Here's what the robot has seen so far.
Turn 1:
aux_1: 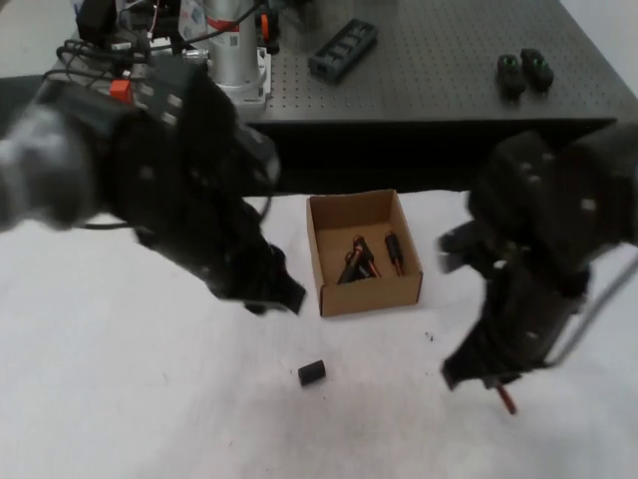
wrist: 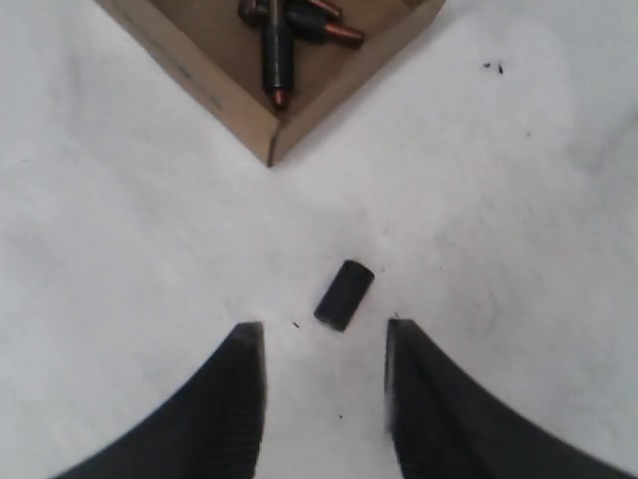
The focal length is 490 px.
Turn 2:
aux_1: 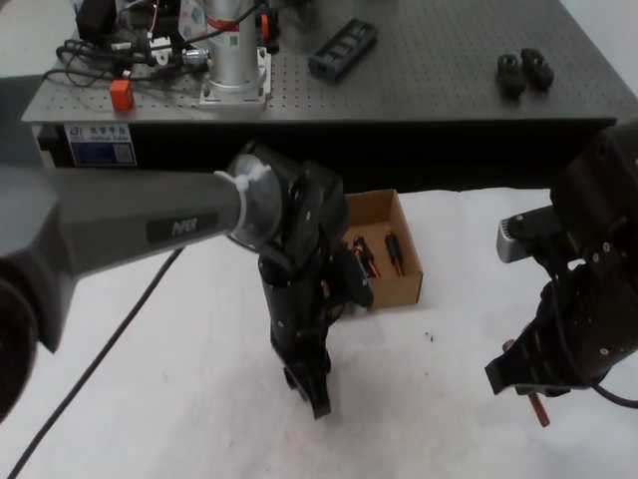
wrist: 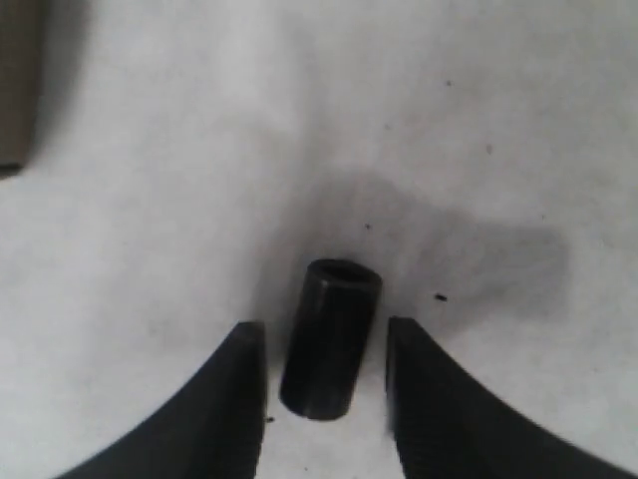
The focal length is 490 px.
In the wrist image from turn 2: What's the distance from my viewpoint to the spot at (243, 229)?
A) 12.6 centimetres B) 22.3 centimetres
A

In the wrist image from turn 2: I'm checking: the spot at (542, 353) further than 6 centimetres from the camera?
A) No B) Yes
B

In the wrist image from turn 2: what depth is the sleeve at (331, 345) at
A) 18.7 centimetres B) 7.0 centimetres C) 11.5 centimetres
C

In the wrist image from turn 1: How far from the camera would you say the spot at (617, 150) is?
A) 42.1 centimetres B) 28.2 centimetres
B

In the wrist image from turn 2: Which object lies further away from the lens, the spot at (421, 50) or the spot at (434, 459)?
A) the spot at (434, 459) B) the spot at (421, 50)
B

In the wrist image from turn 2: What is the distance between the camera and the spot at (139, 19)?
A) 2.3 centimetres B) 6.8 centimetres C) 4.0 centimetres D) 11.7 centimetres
D

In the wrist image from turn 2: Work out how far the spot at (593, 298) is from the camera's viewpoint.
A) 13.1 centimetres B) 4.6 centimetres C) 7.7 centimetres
A

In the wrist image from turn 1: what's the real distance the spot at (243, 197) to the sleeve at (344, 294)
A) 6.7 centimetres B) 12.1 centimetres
A

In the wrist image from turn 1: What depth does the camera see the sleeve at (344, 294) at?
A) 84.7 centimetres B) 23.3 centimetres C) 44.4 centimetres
B

